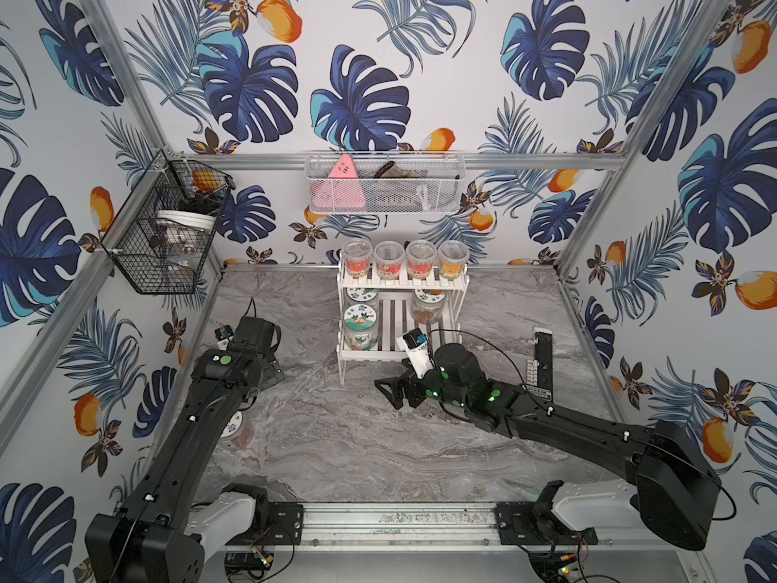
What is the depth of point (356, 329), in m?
0.828
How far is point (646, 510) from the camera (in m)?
0.446
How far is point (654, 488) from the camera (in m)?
0.413
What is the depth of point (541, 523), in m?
0.666
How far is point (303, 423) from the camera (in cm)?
90.1
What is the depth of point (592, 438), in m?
0.487
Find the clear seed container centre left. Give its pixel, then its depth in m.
(389, 255), 0.792 m
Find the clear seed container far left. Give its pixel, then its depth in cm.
(356, 253), 79.6 cm
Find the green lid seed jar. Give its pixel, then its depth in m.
(355, 295), 0.880 m
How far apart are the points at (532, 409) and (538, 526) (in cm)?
28.2
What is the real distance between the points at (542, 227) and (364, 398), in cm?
77.9
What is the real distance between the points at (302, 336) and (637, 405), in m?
0.911
